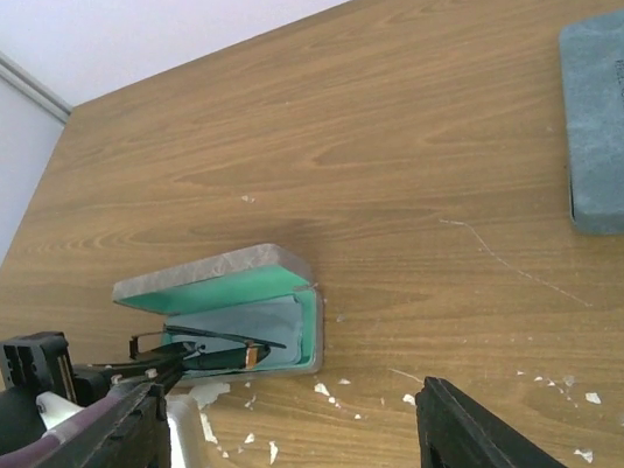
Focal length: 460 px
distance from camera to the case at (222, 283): 0.34 m
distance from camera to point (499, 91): 0.39 m
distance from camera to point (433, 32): 0.45 m
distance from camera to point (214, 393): 0.38 m
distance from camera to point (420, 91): 0.43 m
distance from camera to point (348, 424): 0.32 m
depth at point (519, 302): 0.30 m
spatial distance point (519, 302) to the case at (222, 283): 0.21 m
